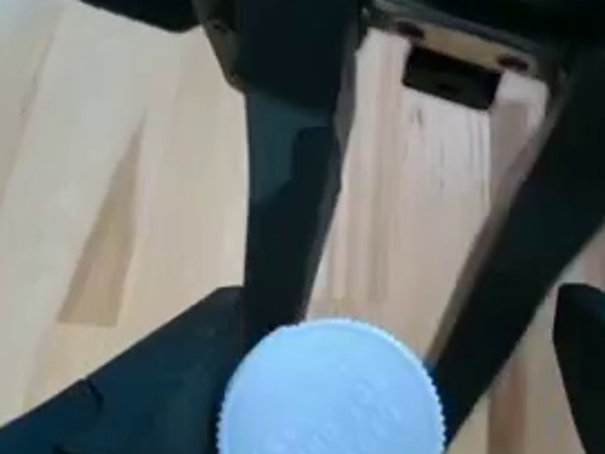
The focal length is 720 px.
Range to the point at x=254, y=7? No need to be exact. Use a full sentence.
The point at x=254, y=7 sits 0.13 meters from the camera.
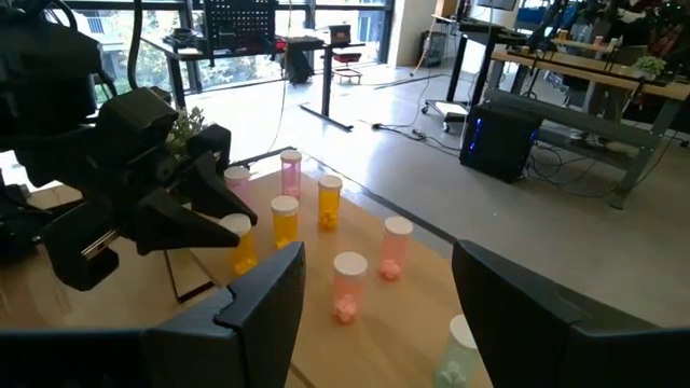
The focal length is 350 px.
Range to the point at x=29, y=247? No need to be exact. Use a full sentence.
The point at x=29, y=247 sits 0.52 meters from the camera.
